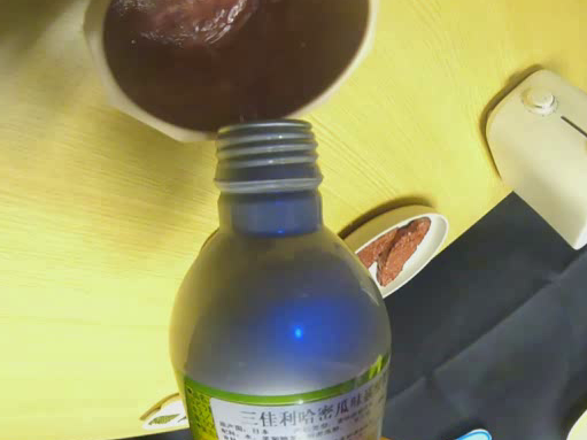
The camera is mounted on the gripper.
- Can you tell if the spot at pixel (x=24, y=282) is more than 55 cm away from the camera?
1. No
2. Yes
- 1
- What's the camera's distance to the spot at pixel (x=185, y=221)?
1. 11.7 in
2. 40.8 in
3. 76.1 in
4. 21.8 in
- 1
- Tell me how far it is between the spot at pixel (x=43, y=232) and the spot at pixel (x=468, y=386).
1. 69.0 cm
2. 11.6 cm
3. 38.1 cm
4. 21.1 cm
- 1
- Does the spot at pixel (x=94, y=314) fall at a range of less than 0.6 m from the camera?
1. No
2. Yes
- 2
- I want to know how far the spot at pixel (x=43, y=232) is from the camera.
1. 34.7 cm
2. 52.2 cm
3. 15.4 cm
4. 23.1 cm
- 4
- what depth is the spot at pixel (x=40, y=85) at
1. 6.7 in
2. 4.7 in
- 1
